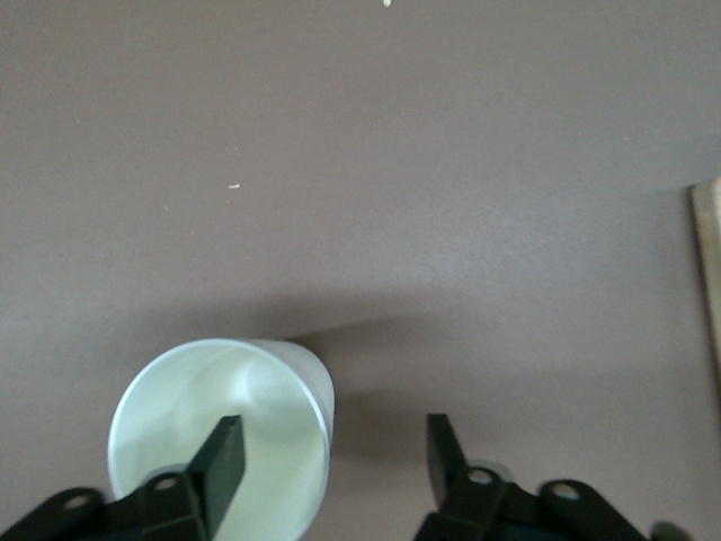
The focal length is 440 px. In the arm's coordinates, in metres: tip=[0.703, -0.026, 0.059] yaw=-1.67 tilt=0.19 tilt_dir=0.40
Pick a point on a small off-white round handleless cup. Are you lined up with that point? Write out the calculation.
Small off-white round handleless cup: at (276, 440)
Where the gripper would land: (334, 431)
Gap right in the picture ≈ -0.034 m
Gap up in the picture ≈ -0.018 m
Picture right, in the arm's axes = (cos(yaw), sin(yaw)) = (cos(-1.67), sin(-1.67)) = (-0.099, -0.995)
Picture up, in the arm's axes = (-sin(yaw), cos(yaw)) = (0.995, -0.099)
Move = gap right * picture right + gap up * picture up = -0.034 * (-0.099, -0.995) + (-0.018) * (0.995, -0.099) = (-0.015, 0.036) m
Target = tip + move = (0.703, -0.026) + (-0.015, 0.036) = (0.688, 0.010) m
Distance to move = sqrt((-0.015)^2 + 0.036^2) = 0.039 m
Lined up (within 0.02 m)? 0.039 >= 0.02, so no
